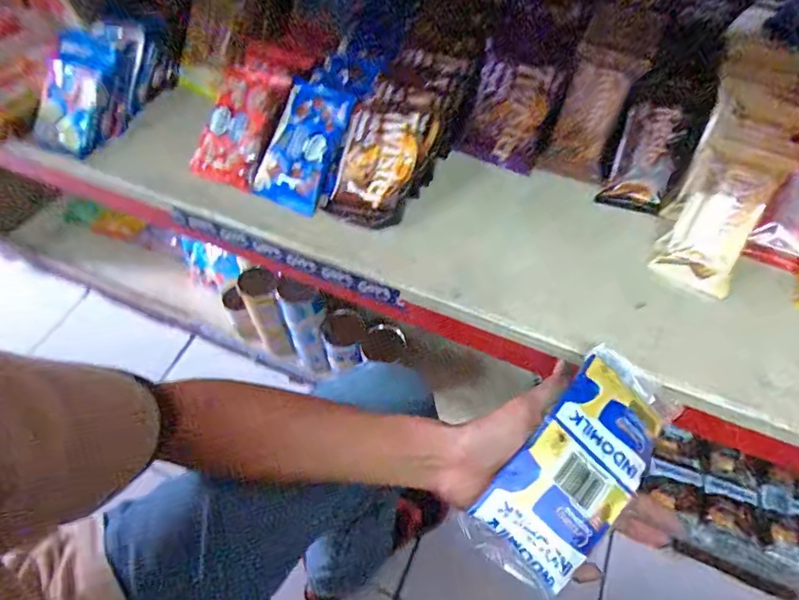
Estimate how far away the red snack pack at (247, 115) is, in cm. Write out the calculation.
Edge pixels: (265, 61), (218, 182)
Real size ~ 16.3 cm
Size in the image = sqrt((265 - 218)**2 + (182 - 61)**2) = 130 px
Focal length ~ 470 px
Depth = focal length * real size / size in the image = 470 * 16.3 / 130 = 58.9 cm
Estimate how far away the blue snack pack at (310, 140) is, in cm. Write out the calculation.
Edge pixels: (328, 86), (281, 205)
Real size ~ 15.4 cm
Size in the image = sqrt((328 - 281)**2 + (205 - 86)**2) = 128 px
Depth = focal length * real size / size in the image = 470 * 15.4 / 128 = 56.5 cm
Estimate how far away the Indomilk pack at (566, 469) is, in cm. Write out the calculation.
Edge pixels: (650, 378), (500, 566)
Real size ~ 18.4 cm
Size in the image = sqrt((650 - 500)**2 + (566 - 378)**2) = 241 px
Depth = focal length * real size / size in the image = 470 * 18.4 / 241 = 35.9 cm
